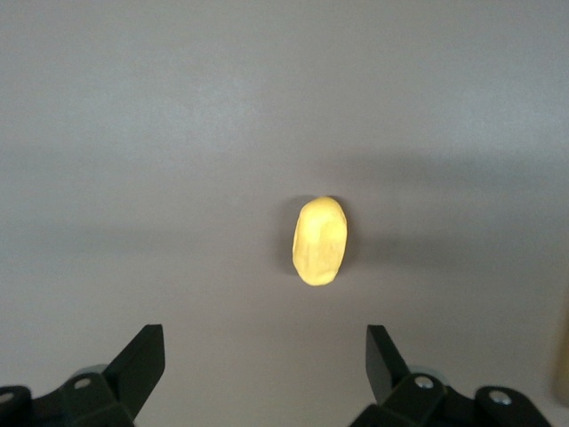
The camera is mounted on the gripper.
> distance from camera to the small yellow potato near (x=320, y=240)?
12.8 in
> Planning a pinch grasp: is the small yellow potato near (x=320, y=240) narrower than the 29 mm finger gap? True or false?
false
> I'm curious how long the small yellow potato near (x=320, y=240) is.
3.5 in
